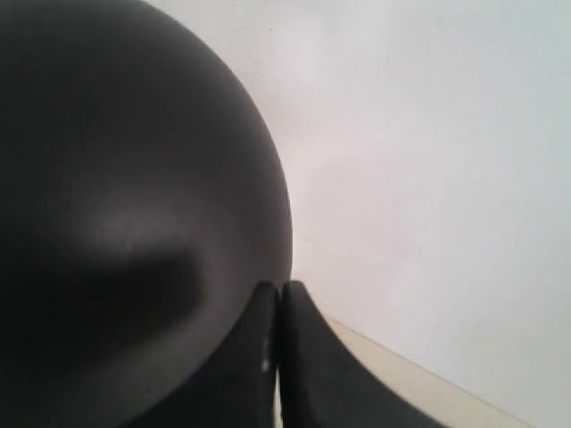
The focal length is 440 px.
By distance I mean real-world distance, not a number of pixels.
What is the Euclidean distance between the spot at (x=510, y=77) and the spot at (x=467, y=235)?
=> 20.1 centimeters
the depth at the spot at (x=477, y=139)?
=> 48.0 centimeters
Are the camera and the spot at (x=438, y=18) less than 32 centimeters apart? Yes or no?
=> No
